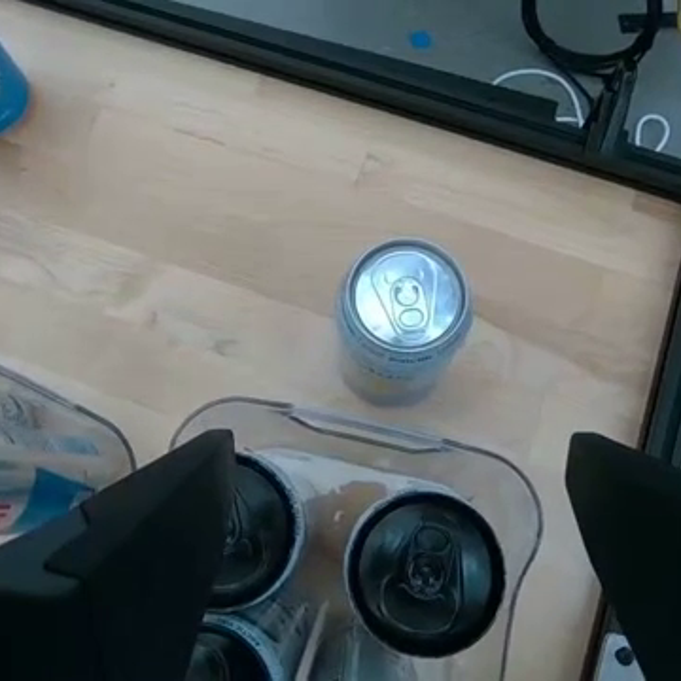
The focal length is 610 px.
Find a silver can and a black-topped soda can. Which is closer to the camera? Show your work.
Silver can: at (405, 314), depth: about 27.6 cm
Black-topped soda can: at (422, 555), depth: about 21.3 cm
Comparison: 21.3 < 27.6
Answer: black-topped soda can
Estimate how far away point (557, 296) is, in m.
0.405
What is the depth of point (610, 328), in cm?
39.9
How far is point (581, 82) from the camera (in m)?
1.408
